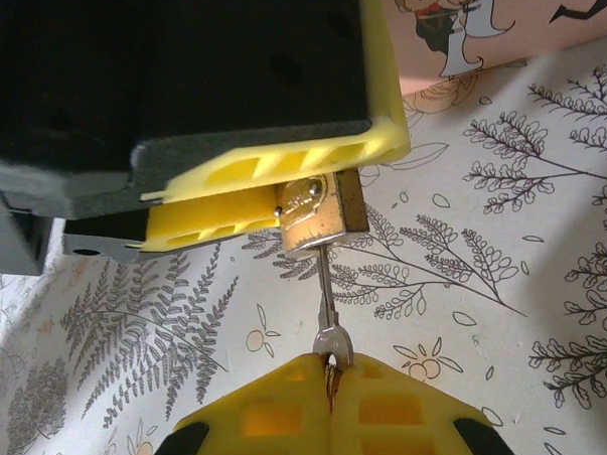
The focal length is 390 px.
Q: Gripper aimed at the key near (327, 324), within 1 inch? Write 1 for yes and 0 for no.
A: 1
Q: Tell me how to nudge the arm so it's aiming right at the pink cartoon tin near (503, 32). Use inches.
A: 2.1 inches right, then 3.0 inches up.
Q: Say the move that gets the fingers lined up with the brass padlock near (314, 216). Use inches.
A: 0.1 inches left, then 1.4 inches up.
Q: Would the hand remain short of the pink cartoon tin near (503, 32) following a 3.4 inches forward move along its axis? Write 1 for yes and 0 for no.
A: 0
Q: How much approach distance remains between the fingertips and the brass padlock near (314, 216) in inches?
A: 0.6 inches.
